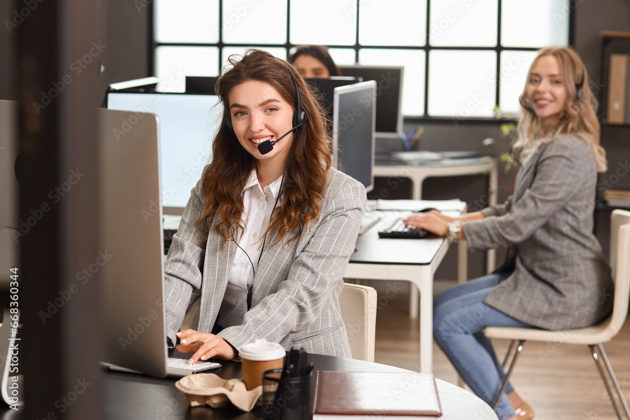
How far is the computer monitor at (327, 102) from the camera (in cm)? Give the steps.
Opposite edges: (305, 79), (362, 79)
Physical size ≈ 22.5 cm
Size in the image = 362 - 305 = 57 px
Focal length ≈ 1610 px
Distance = focal length · physical size / size in the image = 1610 · 22.5 / 57 = 635.5 cm
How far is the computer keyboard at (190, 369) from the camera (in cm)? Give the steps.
Opposite edges: (166, 360), (221, 366)
Physical size ≈ 15.5 cm
Size in the image = √((221 - 166)² + (366 - 360)²) = 55 px
Distance = focal length · physical size / size in the image = 1610 · 15.5 / 55 = 453.7 cm
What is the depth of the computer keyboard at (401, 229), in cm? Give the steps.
Opposite edges: (378, 232), (430, 233)
Physical size ≈ 20.3 cm
Size in the image = √((430 - 378)² + (233 - 232)²) = 52 px
Distance = focal length · physical size / size in the image = 1610 · 20.3 / 52 = 628.5 cm
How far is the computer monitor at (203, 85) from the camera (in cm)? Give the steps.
Opposite edges: (185, 84), (215, 85)
Physical size ≈ 12.2 cm
Size in the image = √((215 - 185)² + (85 - 84)²) = 30 px
Distance = focal length · physical size / size in the image = 1610 · 12.2 / 30 = 654.7 cm
